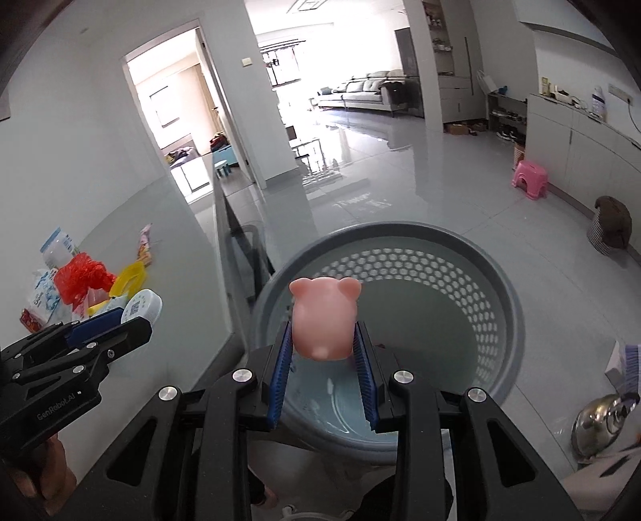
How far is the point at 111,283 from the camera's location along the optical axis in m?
0.305

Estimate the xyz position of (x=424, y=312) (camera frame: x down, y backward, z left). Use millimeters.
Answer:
(57, -332, -147)

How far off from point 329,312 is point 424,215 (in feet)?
5.254

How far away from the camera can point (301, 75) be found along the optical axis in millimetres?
4907

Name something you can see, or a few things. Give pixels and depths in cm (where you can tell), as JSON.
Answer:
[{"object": "basket", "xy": [493, 289], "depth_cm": 20.9}, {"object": "pink pig", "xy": [325, 321], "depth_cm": 10.8}, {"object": "kettle", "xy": [601, 425]}]

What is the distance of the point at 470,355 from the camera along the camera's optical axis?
24.8 centimetres

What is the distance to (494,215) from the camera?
4.387 ft

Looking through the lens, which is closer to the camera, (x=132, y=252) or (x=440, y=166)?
(x=132, y=252)

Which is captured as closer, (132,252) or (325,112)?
(132,252)

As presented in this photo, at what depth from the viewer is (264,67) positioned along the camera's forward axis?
1596 mm

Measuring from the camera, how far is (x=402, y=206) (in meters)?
1.623

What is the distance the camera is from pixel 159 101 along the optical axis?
146.31 inches

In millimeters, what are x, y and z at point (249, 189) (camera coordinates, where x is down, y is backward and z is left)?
(-917, -2493, 785)

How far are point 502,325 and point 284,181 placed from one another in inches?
99.14

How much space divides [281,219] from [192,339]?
172.8 cm

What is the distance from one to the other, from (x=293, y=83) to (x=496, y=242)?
20.901 ft

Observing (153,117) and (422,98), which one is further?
(153,117)

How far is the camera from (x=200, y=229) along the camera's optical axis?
37.6 centimetres
